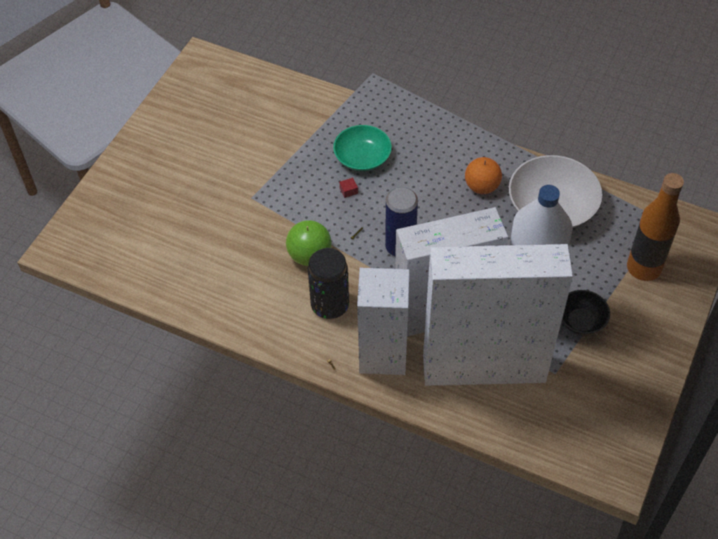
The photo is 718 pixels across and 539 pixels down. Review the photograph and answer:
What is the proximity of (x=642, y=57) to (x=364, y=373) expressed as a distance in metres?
2.10

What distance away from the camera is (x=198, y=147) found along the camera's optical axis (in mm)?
2086

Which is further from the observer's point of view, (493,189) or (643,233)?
(493,189)

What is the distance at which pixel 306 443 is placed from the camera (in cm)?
278.1

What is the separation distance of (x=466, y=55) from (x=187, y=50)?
149.3cm

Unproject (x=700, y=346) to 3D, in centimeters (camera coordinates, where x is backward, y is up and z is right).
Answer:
(-212.6, -14.5, 64.6)

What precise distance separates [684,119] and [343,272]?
76.07 inches

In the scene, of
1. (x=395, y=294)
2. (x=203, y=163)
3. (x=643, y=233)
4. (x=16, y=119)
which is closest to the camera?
(x=395, y=294)

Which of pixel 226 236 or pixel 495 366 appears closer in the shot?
pixel 495 366

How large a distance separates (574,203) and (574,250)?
0.10 meters

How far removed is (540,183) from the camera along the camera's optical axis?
6.607 ft

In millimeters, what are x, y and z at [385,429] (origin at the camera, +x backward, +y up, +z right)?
(-2800, -399, 65)

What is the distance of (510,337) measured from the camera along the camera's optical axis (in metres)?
1.68

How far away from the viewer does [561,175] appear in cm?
201.1

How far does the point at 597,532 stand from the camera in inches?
104.02

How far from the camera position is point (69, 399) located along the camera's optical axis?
9.383 feet

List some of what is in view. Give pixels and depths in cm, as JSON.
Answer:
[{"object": "bottle", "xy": [656, 231], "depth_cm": 179.3}, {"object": "bowl", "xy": [564, 177], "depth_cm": 201.0}]

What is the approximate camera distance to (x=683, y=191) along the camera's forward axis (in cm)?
321.6
